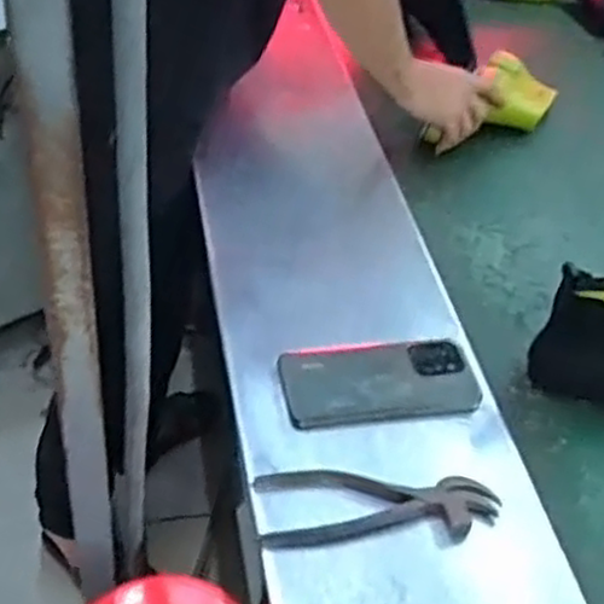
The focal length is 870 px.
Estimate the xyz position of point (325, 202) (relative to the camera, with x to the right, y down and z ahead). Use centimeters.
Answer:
(2.7, -11.3, 99.4)

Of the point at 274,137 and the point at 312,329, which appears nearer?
the point at 312,329

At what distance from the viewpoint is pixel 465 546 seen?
668 mm

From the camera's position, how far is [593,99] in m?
1.26

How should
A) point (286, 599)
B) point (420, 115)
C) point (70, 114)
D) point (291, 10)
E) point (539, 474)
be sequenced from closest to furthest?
point (70, 114), point (286, 599), point (539, 474), point (420, 115), point (291, 10)

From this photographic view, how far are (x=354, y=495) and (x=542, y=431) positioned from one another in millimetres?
205

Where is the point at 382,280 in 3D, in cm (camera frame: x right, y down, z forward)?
(8.2, -2.1, 88.9)

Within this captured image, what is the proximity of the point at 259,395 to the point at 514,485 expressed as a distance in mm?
226

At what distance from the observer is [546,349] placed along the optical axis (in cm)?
79.6

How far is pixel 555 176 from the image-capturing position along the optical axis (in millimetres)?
1109

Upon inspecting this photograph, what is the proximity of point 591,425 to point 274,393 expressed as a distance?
299mm

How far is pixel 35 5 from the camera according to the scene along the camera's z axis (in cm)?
39.3

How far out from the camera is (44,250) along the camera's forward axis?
1.596 ft

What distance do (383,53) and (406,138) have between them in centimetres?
22.0

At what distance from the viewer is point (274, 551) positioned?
642 mm

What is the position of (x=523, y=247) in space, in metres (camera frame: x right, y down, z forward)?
(0.248, -0.061, 0.983)

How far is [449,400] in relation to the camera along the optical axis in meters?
0.76

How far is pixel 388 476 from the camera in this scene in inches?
28.17

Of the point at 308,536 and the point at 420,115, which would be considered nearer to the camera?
the point at 308,536

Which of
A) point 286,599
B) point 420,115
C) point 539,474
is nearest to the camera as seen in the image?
point 286,599

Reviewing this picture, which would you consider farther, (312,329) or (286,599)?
(312,329)

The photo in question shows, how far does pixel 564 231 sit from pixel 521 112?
207 millimetres

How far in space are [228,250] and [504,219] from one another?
33.5 centimetres
